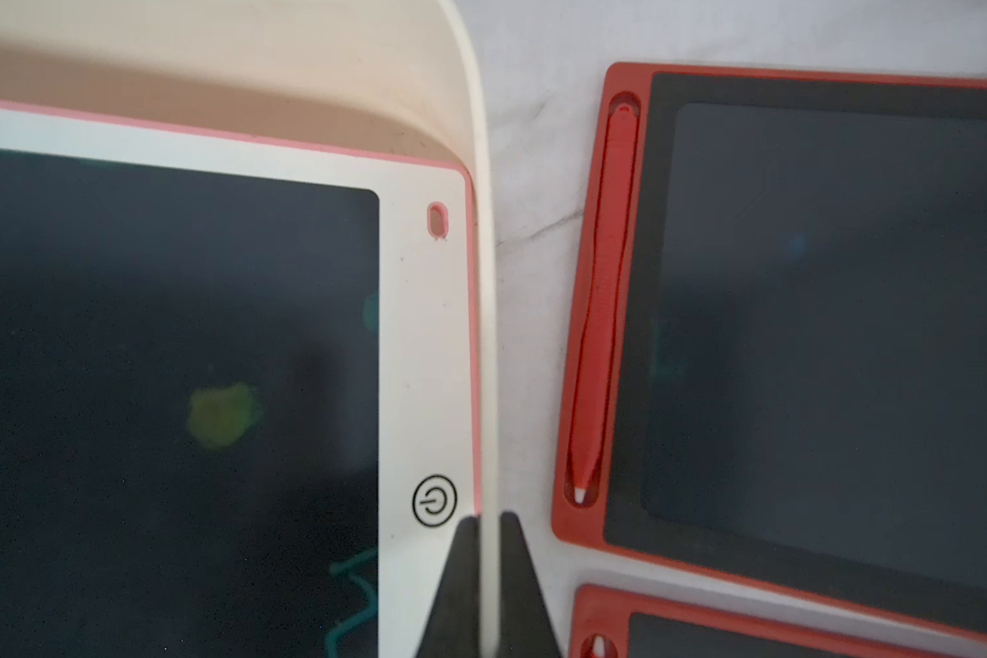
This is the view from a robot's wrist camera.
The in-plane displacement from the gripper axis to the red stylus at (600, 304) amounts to 0.034 meters to the right and 0.023 meters up.
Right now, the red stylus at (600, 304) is 0.071 meters from the gripper tips.
